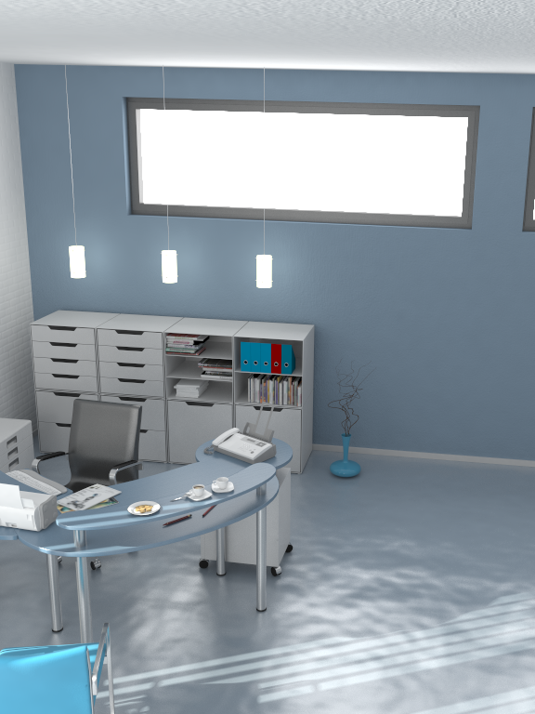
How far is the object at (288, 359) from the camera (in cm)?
667.4
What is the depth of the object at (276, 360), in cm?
668.4
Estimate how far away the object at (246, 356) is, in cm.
671.5
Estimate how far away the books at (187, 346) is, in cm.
678.8
